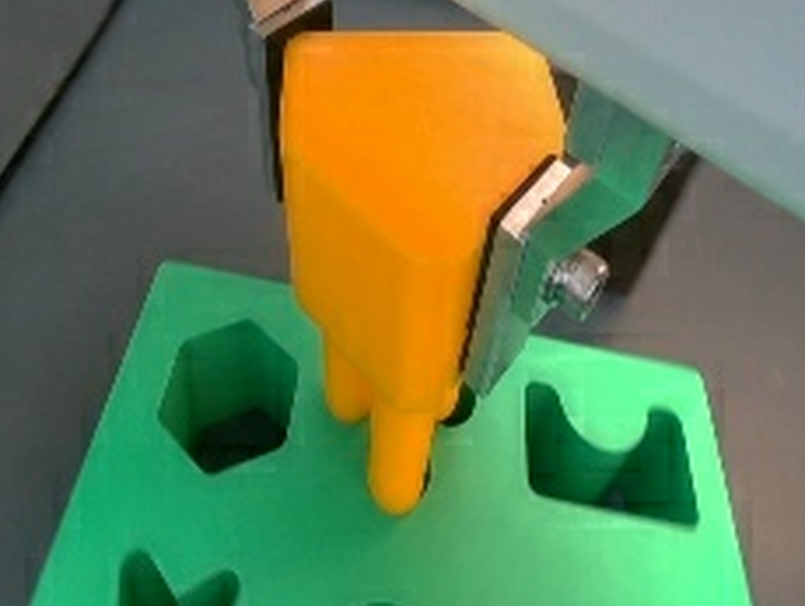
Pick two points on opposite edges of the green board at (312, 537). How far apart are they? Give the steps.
Real span: about 22.8 cm
Opposite edges: (57, 537), (733, 537)
Apparent span = 733 - 57 = 676 px
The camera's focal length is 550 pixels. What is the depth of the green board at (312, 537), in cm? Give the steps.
Distance = focal length * real span / apparent span = 550 * 22.8 / 676 = 18.6 cm
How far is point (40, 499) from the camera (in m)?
0.23
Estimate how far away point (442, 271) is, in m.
0.11
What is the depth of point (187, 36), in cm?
39.9
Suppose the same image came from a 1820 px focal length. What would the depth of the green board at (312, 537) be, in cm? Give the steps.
Distance = focal length * real span / apparent span = 1820 * 22.8 / 676 = 61.4 cm
